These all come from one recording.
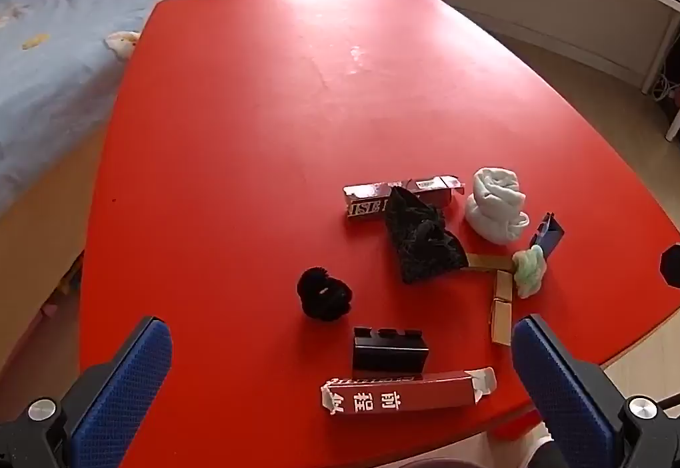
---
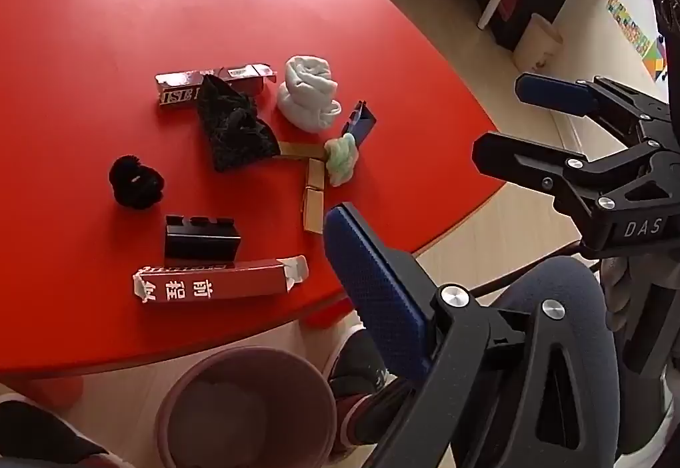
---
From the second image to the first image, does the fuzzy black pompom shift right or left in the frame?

right

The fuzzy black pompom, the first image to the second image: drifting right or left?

left

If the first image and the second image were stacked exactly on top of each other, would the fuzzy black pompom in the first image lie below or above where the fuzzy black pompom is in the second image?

below

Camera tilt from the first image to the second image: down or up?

down

